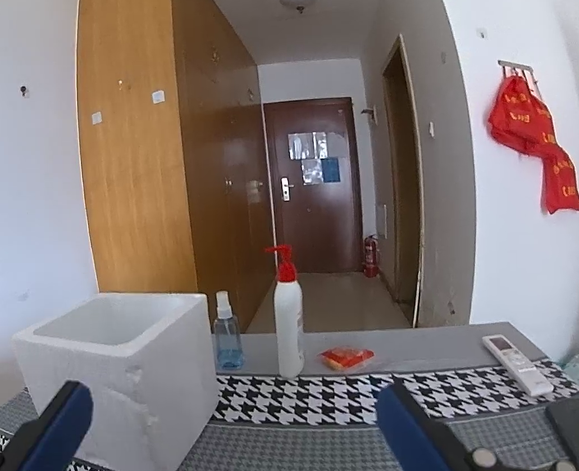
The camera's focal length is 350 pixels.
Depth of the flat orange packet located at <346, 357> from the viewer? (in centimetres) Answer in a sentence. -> The camera is separated from the flat orange packet located at <346, 357> by 51.0 centimetres.
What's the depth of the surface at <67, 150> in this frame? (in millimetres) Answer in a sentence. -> Relative to the camera, the surface at <67, 150> sits at a depth of 1433 millimetres.
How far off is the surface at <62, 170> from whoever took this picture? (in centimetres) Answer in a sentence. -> The range from the camera to the surface at <62, 170> is 139.1 centimetres.
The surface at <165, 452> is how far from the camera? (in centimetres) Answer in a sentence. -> Relative to the camera, the surface at <165, 452> sits at a depth of 27.5 centimetres.
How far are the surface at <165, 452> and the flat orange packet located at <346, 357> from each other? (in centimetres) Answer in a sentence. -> A string stretched from the surface at <165, 452> to the flat orange packet located at <346, 357> would measure 31.7 centimetres.
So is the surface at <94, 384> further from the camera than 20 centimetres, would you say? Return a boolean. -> true
